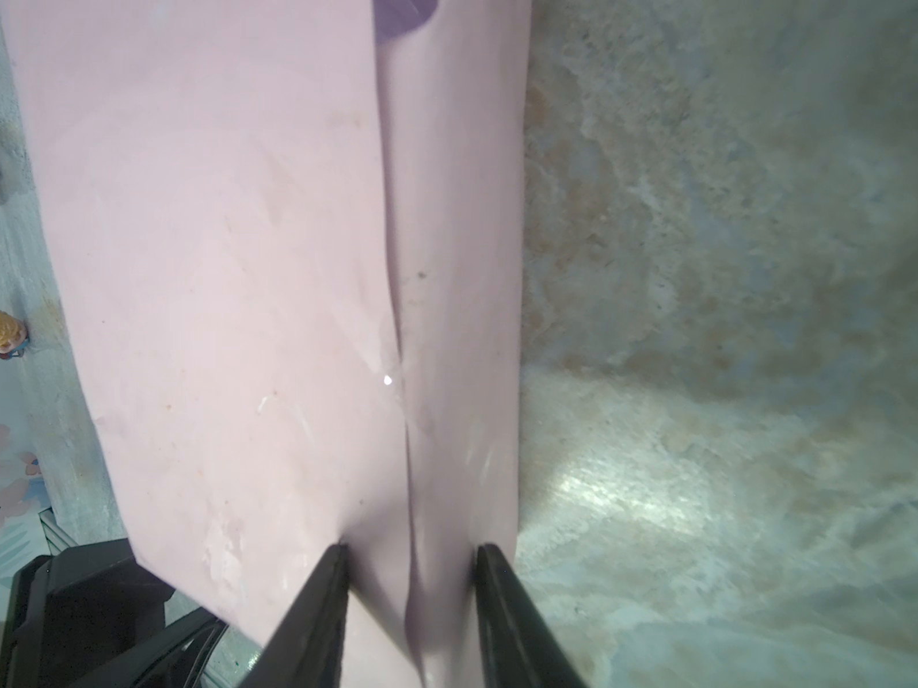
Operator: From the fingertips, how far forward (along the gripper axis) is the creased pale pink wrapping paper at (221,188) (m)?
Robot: Approximately 0.025 m
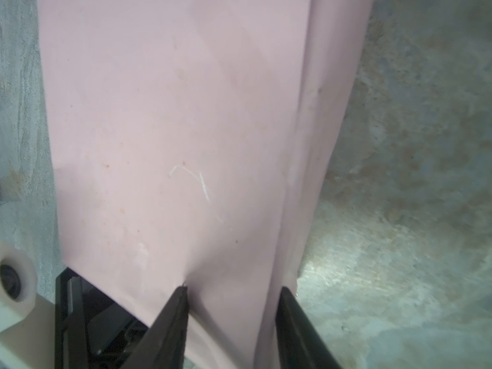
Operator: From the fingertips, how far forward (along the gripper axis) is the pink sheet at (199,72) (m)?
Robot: Approximately 0.018 m
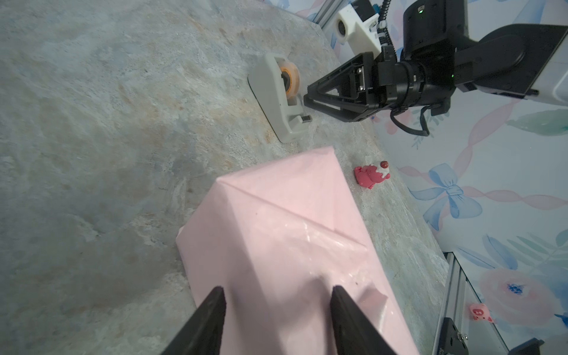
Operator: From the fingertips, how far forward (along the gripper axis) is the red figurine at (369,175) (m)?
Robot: Approximately 0.273 m
